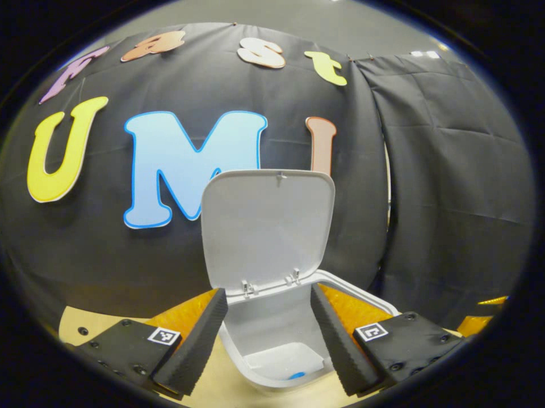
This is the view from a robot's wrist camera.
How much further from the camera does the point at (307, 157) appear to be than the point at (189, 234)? Roughly 13.5 cm farther from the camera.
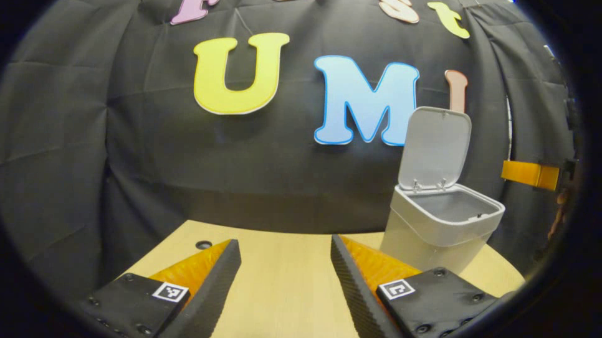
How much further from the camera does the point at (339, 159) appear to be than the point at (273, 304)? Roughly 25.5 cm farther from the camera.
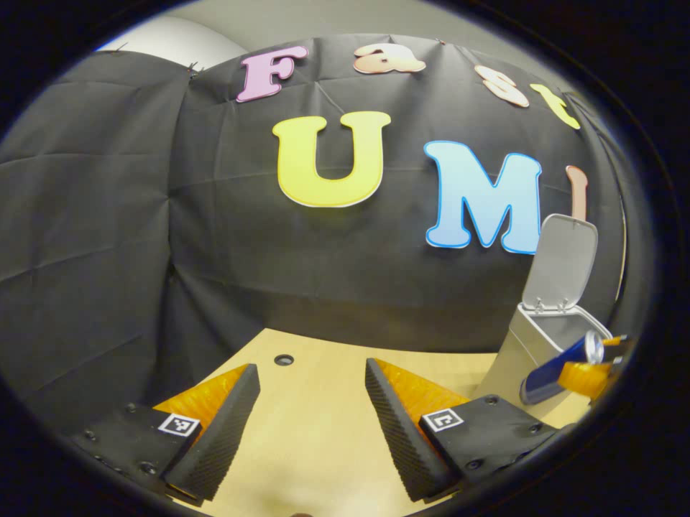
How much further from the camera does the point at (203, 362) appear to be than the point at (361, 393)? Roughly 29.4 cm farther from the camera.
